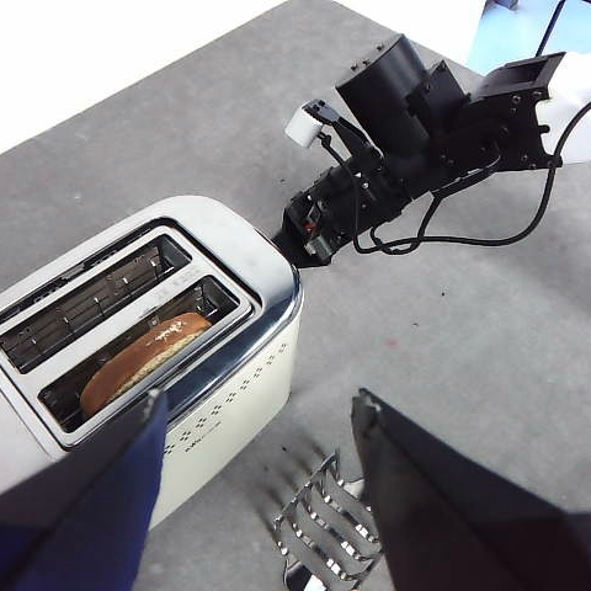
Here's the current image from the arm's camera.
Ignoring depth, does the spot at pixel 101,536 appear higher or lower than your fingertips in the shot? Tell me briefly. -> In the shot, the spot at pixel 101,536 appears lower than the fingertips.
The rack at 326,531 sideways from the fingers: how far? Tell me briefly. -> It comes to 5.5 cm right.
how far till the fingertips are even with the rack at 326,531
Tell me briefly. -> It's 26.1 cm.
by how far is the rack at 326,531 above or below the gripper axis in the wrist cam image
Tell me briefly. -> I'd say 28.2 cm down.
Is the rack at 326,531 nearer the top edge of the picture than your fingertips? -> No.
